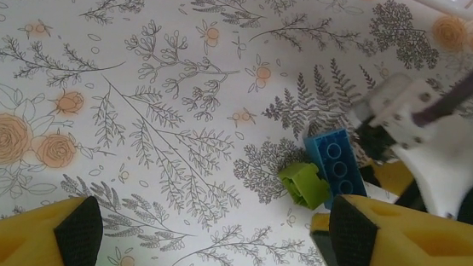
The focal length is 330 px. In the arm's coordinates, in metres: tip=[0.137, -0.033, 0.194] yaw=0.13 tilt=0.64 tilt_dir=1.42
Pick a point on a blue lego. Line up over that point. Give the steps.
Blue lego: at (330, 151)
Going straight down, the gripper lands at: (168, 168)
Gap right in the picture ~ 0.138 m
Gap up in the picture ~ 0.011 m
Picture right, in the arm's axes = (cos(yaw), sin(yaw)) = (cos(0.13), sin(0.13)) = (0.992, 0.130)
Picture up, in the arm's axes = (-sin(yaw), cos(yaw)) = (-0.130, 0.992)
Move = gap right * picture right + gap up * picture up = 0.138 * (0.992, 0.130) + 0.011 * (-0.130, 0.992) = (0.135, 0.029) m
Goal = tip + move = (0.137, -0.033) + (0.135, 0.029) = (0.272, -0.004) m
Length of the move = sqrt(0.135**2 + 0.029**2) = 0.138 m
Lined up before the move (within 0.02 m)? 0.138 >= 0.02, so no
